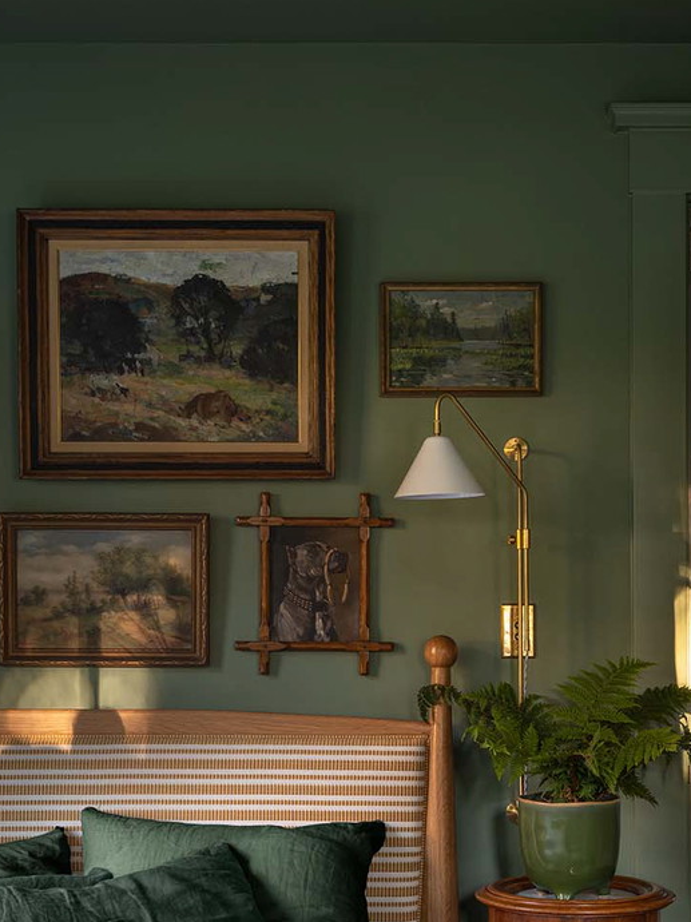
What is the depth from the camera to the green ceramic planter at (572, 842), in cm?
297.9
